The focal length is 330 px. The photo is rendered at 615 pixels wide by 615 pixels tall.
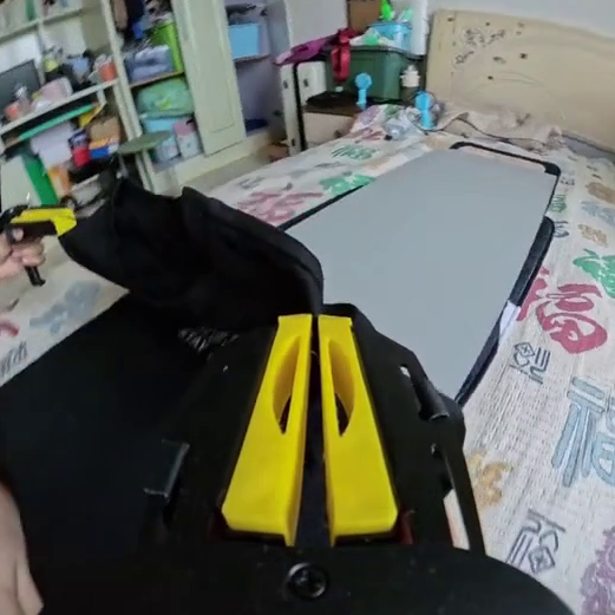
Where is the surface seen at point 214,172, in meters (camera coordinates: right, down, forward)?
(-0.876, -1.270, 2.963)

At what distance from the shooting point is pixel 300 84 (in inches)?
88.13

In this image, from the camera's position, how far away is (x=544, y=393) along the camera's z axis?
440 mm

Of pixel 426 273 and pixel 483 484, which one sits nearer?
pixel 483 484

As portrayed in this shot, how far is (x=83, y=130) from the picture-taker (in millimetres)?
2343

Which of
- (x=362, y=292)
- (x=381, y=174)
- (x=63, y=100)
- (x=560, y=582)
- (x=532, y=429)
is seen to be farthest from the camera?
(x=63, y=100)

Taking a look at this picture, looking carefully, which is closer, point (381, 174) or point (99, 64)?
point (381, 174)

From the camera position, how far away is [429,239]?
2.513ft

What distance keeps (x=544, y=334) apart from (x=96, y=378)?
2.717 ft

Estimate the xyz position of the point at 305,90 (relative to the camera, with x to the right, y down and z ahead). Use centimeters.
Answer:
(-2.4, -163.8, 224.7)

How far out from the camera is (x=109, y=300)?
73.4 cm

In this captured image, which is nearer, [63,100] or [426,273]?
[426,273]

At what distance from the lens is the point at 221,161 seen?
3.03 m

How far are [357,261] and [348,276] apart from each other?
5.8cm

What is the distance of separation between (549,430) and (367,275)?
43.9 cm

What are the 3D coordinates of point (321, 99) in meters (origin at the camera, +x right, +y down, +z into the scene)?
(0.094, -1.468, 2.127)

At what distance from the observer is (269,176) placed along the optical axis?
123.0 centimetres

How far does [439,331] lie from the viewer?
54.3cm

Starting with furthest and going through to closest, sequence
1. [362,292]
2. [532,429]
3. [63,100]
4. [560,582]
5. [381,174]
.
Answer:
[63,100] > [381,174] > [362,292] > [532,429] > [560,582]

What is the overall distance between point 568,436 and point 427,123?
1.83 meters

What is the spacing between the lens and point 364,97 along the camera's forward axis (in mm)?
2033

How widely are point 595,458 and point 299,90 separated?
274.1 cm

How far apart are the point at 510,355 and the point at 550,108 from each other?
6.475ft
